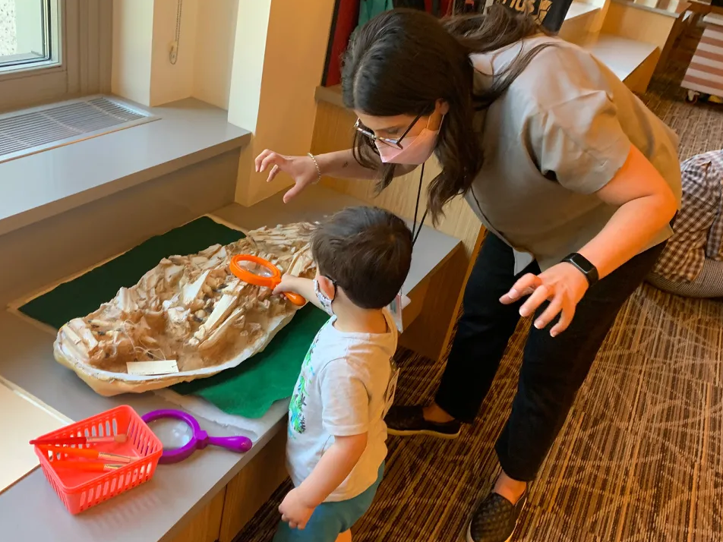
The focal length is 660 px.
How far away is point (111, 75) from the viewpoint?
1.76m

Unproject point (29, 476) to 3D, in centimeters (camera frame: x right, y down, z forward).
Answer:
(-49, 31, 96)

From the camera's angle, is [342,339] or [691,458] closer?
[342,339]

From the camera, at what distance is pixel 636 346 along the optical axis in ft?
7.85

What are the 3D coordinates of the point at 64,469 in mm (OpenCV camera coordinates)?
(-438, 293, 953)

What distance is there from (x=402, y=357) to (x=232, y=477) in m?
1.10

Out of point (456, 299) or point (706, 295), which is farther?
point (706, 295)

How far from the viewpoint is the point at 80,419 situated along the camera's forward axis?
107cm

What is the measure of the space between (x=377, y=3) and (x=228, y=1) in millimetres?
396

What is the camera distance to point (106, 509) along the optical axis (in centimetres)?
93

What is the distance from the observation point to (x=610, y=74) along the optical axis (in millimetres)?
1084

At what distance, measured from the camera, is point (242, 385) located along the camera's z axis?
1185mm

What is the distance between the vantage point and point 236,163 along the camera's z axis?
68.4 inches

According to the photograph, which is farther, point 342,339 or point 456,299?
point 456,299

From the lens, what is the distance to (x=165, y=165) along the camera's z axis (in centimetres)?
145

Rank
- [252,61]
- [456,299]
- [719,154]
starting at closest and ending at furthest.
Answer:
[252,61]
[456,299]
[719,154]

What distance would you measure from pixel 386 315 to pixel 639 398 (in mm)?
1349

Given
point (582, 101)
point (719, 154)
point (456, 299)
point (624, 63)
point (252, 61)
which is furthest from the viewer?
point (624, 63)

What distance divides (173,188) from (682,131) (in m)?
4.25

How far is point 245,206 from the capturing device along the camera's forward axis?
1.80 m

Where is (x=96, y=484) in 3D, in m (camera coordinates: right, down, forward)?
(-0.37, 0.30, 0.91)

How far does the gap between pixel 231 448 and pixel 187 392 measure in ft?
0.49

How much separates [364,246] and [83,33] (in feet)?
3.57
